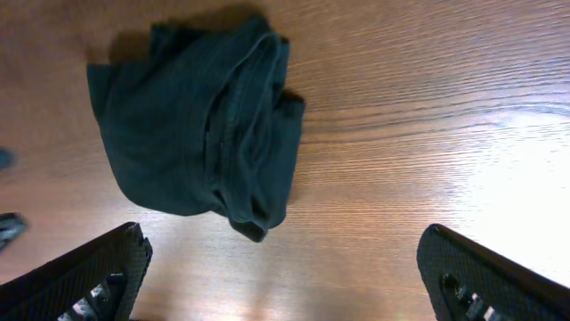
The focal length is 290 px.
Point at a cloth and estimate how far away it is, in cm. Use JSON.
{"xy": [199, 119], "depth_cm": 21.4}
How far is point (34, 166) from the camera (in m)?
0.381
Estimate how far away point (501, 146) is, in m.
0.208
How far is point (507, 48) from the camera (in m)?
0.180
